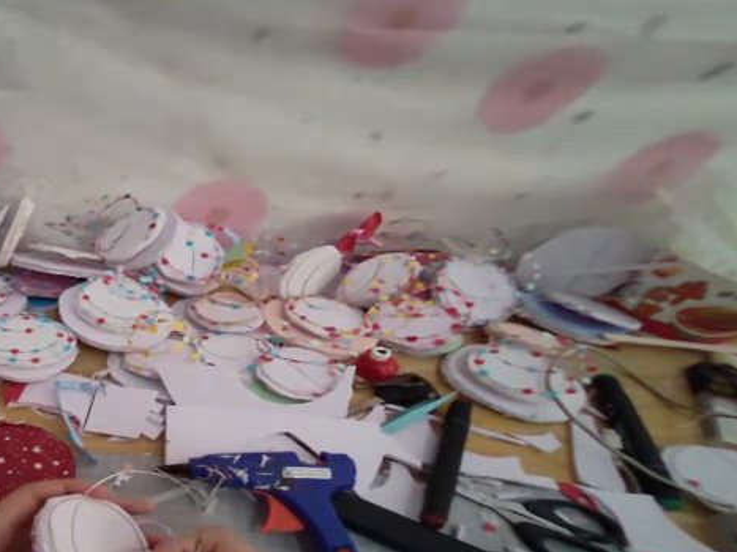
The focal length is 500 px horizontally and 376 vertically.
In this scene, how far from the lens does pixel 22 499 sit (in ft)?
0.628

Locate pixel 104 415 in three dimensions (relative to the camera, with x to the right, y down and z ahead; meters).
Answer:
(-0.170, 0.127, 0.329)

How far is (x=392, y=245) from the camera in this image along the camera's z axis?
623mm

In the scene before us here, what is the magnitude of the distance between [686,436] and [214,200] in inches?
18.40

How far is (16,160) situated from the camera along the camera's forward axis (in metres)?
0.398

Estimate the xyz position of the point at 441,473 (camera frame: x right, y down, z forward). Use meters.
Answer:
(0.054, 0.176, 0.389)

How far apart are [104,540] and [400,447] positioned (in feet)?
0.814

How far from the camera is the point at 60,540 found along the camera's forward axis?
0.175m

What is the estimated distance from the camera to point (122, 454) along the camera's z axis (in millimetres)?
310

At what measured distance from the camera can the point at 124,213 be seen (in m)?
0.464

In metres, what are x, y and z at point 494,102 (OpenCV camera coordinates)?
(0.076, -0.170, 0.552)

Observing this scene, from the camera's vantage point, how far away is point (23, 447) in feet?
0.891

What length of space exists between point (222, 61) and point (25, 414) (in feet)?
1.228

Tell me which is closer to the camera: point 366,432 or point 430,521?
point 430,521

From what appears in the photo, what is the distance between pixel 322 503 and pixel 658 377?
1.290 feet

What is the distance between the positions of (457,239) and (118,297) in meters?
0.369

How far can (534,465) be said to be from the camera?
452 mm

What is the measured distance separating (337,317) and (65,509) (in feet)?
1.125

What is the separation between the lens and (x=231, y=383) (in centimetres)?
39.2
